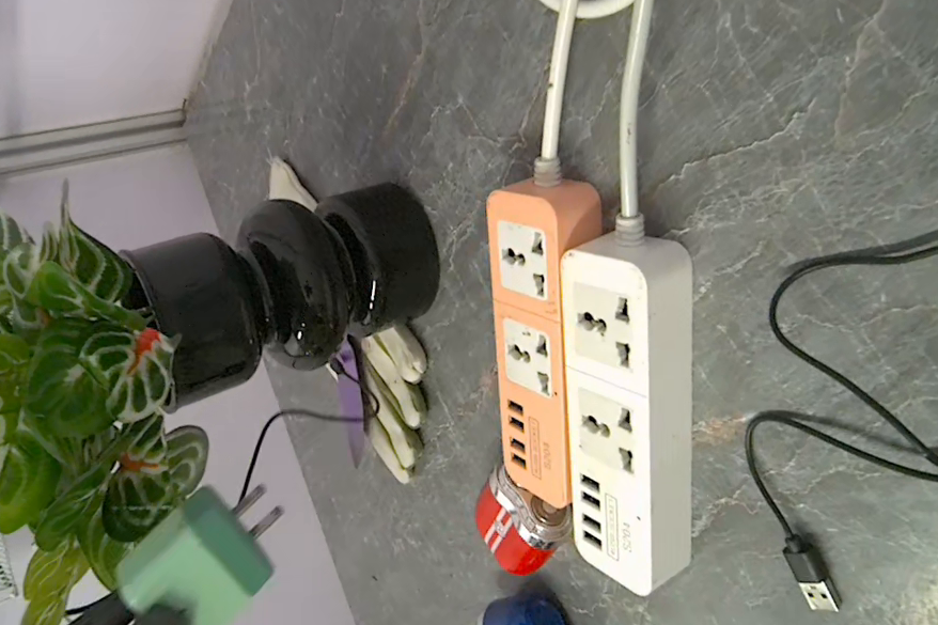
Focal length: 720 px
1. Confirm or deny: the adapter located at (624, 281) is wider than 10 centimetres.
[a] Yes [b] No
b
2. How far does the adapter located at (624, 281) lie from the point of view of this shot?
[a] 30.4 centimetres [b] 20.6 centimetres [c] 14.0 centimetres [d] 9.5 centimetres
a
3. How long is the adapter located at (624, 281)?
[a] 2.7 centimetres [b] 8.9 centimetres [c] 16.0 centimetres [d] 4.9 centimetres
c
